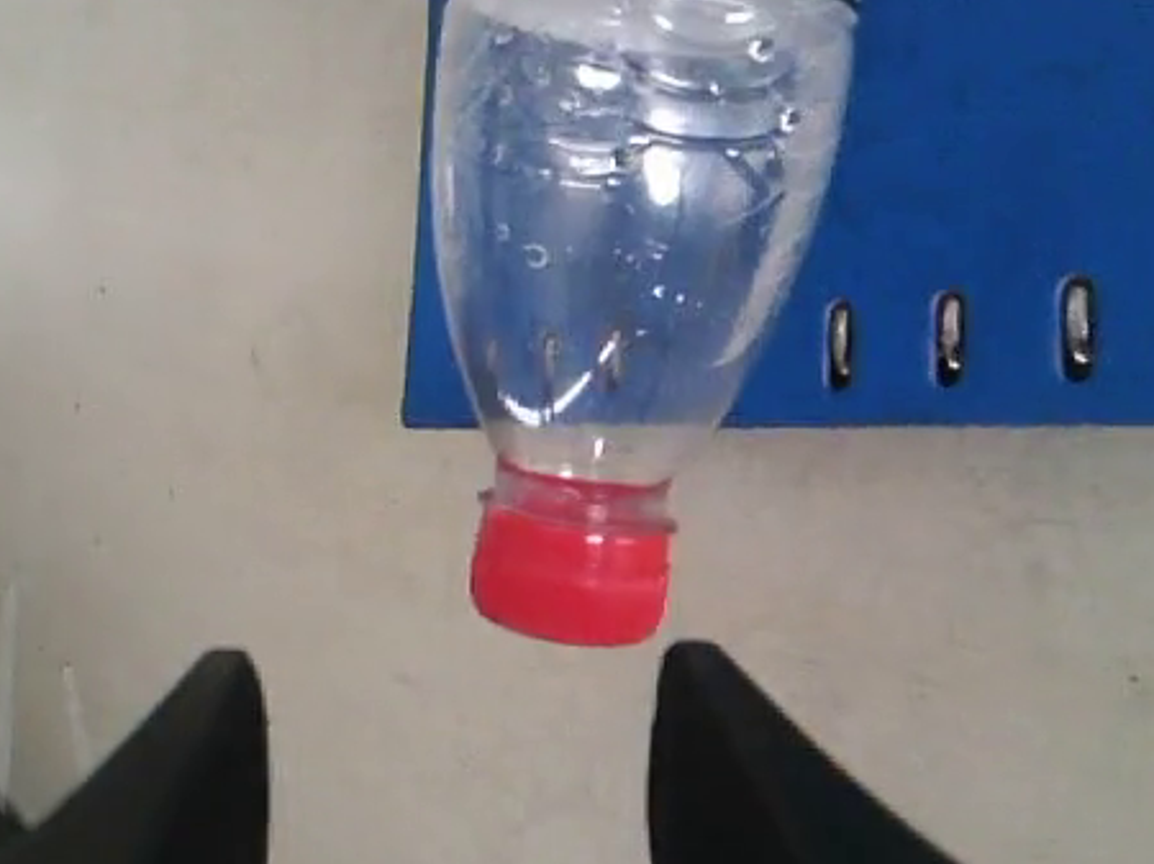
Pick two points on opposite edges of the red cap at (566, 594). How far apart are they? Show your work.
Real size ≈ 1.8 cm
Edges: (559, 642), (579, 521)
Size in the image = √((579 - 559)² + (642 - 521)²) = 123 px
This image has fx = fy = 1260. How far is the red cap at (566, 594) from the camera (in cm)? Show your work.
Distance from the camera = focal length · real size / size in the image = 1260 · 1.8 / 123 = 18.4 cm
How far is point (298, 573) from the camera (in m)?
0.38
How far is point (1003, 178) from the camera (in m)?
0.19
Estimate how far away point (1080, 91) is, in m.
0.18
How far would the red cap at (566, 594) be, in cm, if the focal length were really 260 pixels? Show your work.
Distance from the camera = focal length · real size / size in the image = 260 · 1.8 / 123 = 3.8 cm
